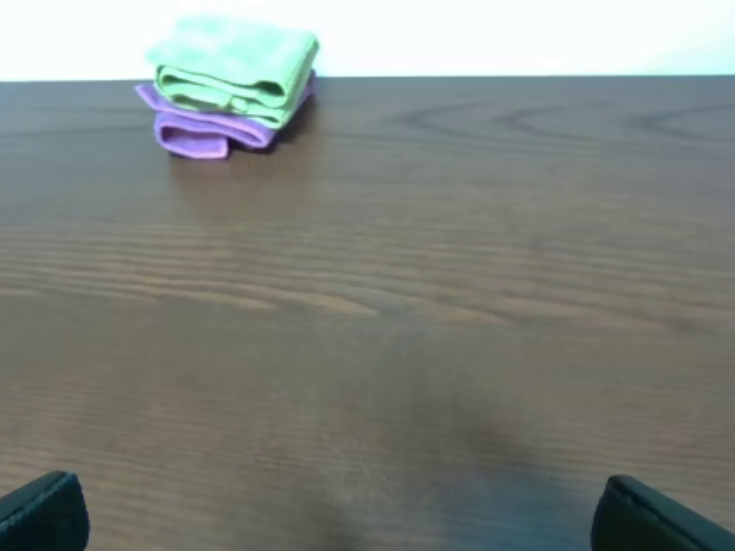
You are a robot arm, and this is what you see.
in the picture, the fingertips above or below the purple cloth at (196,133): Below
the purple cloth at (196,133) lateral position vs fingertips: Left: 12 centimeters
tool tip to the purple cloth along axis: 41 centimeters
